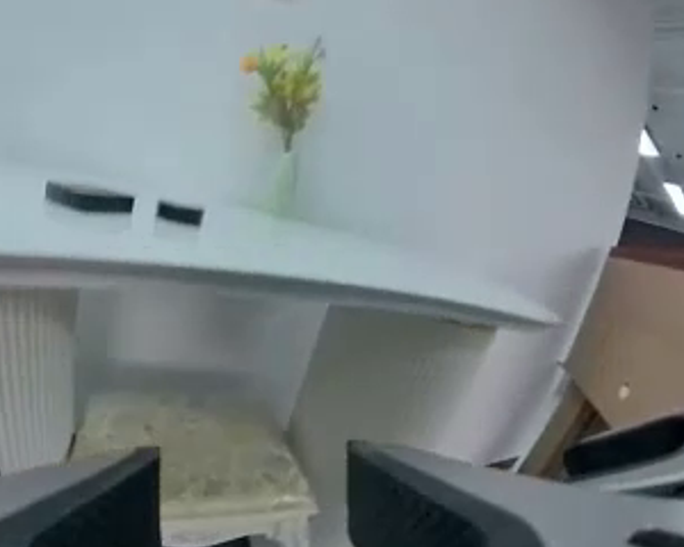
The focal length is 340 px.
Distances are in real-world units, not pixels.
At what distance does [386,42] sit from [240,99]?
1.244 ft

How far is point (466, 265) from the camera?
3.625 feet

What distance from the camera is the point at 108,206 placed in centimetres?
27.0

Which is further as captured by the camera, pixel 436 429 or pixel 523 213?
pixel 523 213

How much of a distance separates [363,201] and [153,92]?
0.544 meters

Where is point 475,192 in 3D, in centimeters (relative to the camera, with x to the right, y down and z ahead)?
(39.8, -23.7, 102.1)

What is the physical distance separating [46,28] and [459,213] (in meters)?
1.113

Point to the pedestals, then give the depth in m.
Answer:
[197, 452], 0.434 m

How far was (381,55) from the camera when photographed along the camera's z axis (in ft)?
2.493

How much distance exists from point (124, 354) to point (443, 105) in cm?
103.5

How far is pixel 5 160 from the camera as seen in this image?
47.6 cm

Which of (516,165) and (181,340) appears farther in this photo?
(516,165)

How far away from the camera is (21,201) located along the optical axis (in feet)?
0.753

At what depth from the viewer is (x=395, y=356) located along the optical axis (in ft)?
1.550

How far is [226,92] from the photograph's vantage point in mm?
645

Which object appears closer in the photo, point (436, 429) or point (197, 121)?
point (436, 429)

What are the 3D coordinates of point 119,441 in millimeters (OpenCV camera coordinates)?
(-310, 247, 394)

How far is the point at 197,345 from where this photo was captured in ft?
2.583
